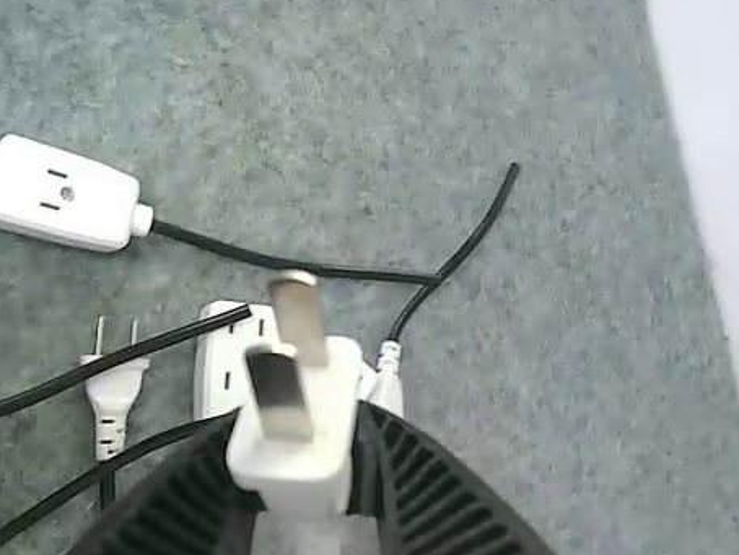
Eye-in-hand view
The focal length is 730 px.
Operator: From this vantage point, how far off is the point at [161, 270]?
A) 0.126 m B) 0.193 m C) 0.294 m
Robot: C
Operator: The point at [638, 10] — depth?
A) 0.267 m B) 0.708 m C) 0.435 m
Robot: C
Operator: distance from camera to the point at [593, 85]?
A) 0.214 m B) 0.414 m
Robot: B
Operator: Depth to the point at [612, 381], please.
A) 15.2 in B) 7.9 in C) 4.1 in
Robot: A
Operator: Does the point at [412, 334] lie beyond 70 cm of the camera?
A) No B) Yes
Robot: A
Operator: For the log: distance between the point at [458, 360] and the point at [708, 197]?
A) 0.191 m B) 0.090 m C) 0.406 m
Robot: A
